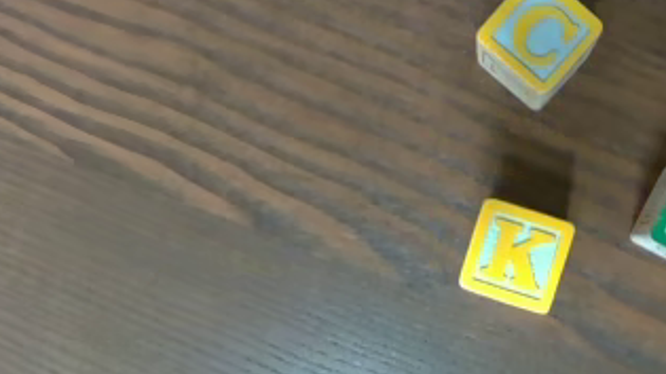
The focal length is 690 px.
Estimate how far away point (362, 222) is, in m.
0.251
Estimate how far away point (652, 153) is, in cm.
24.3
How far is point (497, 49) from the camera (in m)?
0.218
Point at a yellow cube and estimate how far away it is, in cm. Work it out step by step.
Location: (521, 237)
Endpoints: (472, 242), (561, 270)
Span in pixels = sqrt((561 - 472)^2 + (270 - 242)^2) = 93 px
Physical span: about 2.9 cm
Distance from the camera = focal length * physical span / span in pixels = 690 * 2.9 / 93 = 21.5 cm
